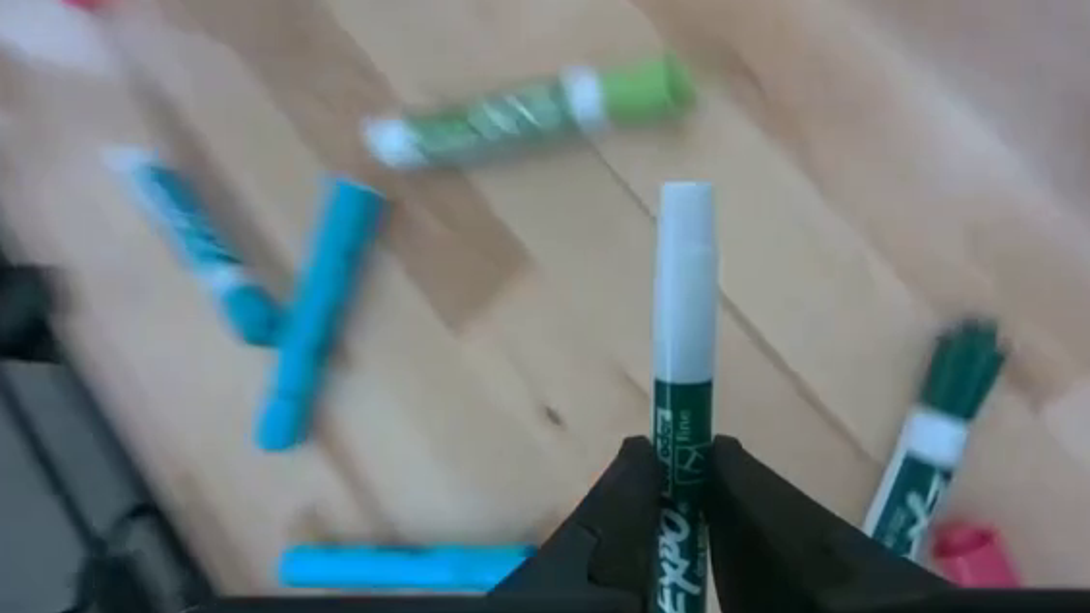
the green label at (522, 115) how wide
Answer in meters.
About 0.017 meters

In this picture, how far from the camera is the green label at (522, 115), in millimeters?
About 214 millimeters

